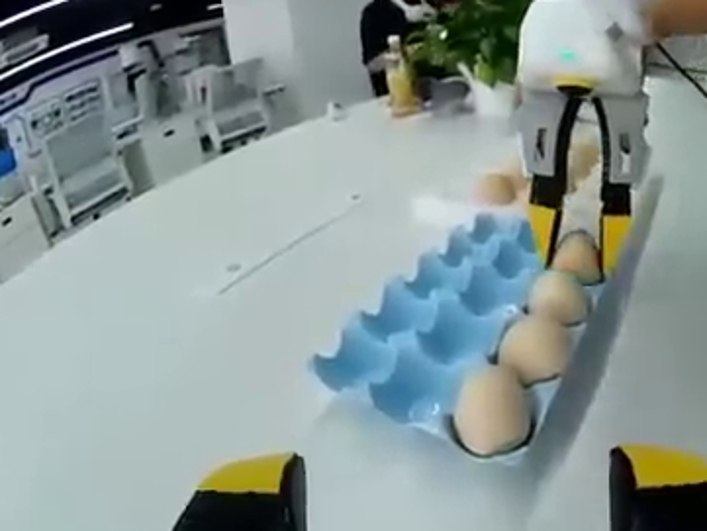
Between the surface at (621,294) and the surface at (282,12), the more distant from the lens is the surface at (282,12).
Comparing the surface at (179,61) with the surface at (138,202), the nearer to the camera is the surface at (138,202).
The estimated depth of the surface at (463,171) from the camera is 584 mm.
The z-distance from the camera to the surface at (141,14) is 4023 mm.
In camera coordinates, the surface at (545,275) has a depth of 248 mm.
